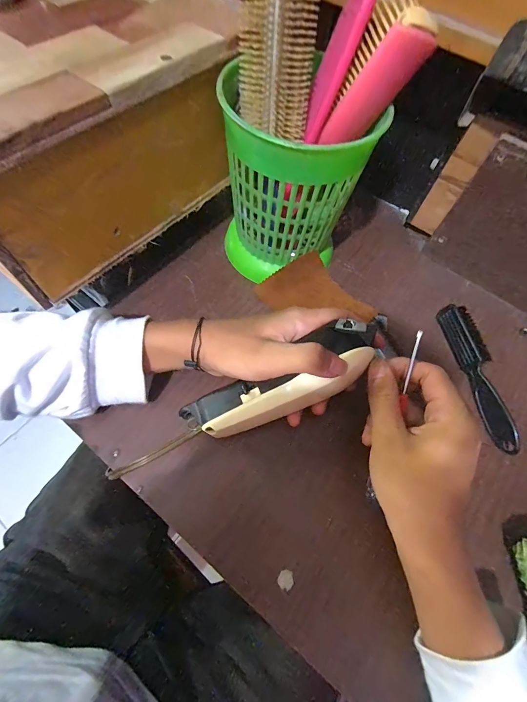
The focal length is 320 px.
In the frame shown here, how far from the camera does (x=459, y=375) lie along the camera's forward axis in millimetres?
302

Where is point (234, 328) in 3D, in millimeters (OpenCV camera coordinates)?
(-21, -17, 235)

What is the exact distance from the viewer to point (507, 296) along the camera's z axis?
341 mm

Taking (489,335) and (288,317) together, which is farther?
(489,335)

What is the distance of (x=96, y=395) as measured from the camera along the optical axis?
0.786 feet

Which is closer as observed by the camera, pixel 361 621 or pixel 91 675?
pixel 361 621

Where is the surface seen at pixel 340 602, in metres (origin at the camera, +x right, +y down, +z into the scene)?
(0.054, 0.177, 0.225)

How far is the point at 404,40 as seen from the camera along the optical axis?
0.612 ft

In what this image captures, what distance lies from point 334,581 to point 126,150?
0.336 metres

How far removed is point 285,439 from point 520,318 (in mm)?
284

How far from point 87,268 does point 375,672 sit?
0.349 metres

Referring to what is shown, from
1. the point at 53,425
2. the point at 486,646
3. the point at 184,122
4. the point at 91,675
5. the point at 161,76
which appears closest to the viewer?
the point at 486,646

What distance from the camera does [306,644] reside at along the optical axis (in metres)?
0.212

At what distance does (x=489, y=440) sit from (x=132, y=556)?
16.48 inches

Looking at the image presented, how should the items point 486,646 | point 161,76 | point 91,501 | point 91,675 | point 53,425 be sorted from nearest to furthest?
point 486,646 → point 161,76 → point 91,675 → point 91,501 → point 53,425

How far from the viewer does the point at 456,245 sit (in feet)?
1.110

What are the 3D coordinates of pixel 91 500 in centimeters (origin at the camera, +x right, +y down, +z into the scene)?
(-22.7, 19.7, 42.1)

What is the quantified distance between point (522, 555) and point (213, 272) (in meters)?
0.341

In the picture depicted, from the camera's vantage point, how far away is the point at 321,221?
0.271 metres

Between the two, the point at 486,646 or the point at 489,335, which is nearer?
the point at 486,646

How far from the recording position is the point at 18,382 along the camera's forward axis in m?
0.222

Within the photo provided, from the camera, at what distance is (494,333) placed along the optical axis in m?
0.327

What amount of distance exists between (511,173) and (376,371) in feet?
0.671
